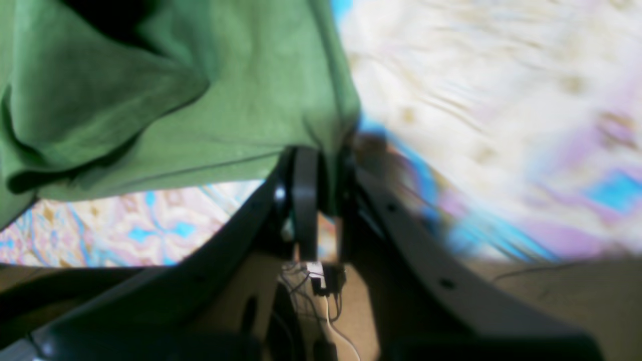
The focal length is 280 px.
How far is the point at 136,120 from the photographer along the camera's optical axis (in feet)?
0.457

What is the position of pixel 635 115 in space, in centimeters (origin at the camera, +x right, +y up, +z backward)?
(10.2, 2.1, -8.7)

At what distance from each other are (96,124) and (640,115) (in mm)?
223

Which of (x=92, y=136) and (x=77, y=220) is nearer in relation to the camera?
(x=92, y=136)

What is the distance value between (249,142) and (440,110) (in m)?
0.082

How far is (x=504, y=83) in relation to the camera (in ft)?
0.320

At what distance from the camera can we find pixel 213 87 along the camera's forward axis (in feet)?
0.416

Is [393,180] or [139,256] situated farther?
[139,256]

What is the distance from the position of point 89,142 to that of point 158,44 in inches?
2.55

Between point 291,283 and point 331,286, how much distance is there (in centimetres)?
18.5

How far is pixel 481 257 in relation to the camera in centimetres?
11.4

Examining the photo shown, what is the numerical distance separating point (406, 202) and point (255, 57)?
0.293 ft

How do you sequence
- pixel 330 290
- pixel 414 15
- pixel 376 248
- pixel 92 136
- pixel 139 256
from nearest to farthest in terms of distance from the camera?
pixel 376 248, pixel 414 15, pixel 92 136, pixel 139 256, pixel 330 290

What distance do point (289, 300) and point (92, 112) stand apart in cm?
108.9

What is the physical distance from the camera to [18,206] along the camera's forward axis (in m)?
0.220

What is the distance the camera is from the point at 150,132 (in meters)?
0.143

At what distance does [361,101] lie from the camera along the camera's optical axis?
0.370 ft

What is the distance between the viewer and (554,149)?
0.097 meters

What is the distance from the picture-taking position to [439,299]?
52mm

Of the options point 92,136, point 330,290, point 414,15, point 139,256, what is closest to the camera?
point 414,15

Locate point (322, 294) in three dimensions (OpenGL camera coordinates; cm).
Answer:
(0.6, -40.8, -98.8)

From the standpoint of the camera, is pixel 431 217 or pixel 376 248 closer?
pixel 376 248

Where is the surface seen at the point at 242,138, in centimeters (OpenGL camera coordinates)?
(-3.6, 2.0, -12.6)
